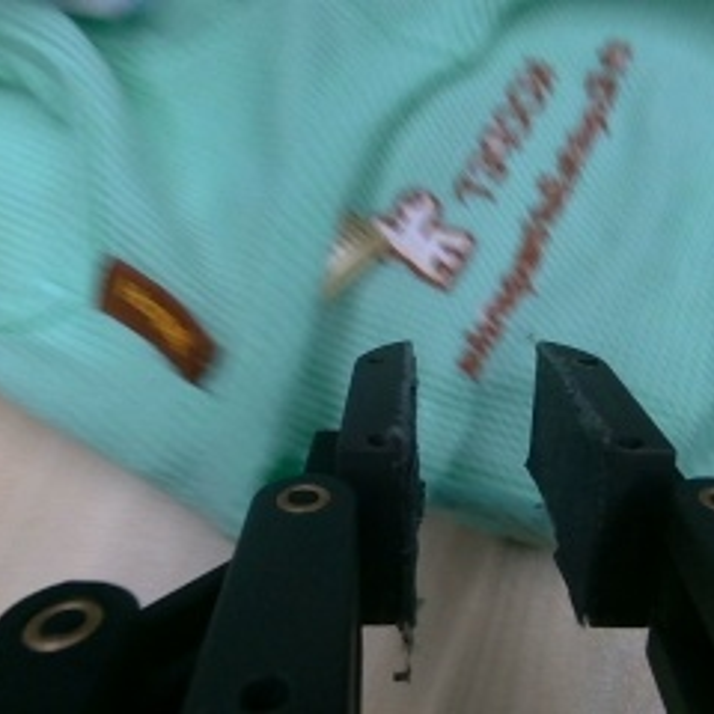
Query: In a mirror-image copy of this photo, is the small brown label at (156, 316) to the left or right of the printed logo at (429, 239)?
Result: right
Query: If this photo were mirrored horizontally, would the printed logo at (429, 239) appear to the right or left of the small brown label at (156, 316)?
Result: left
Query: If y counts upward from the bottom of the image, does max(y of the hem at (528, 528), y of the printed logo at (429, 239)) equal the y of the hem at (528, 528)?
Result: no
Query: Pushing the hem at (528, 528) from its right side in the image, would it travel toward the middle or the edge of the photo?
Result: the middle
